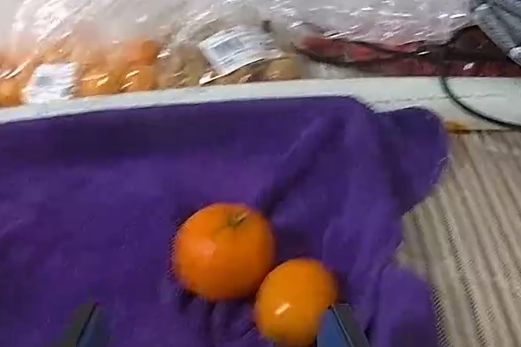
The camera's distance to the purple towel at [73, 207] comes out to 28.4 cm.
The real-world width of the orange at [225, 246] is close to 4.2 cm.
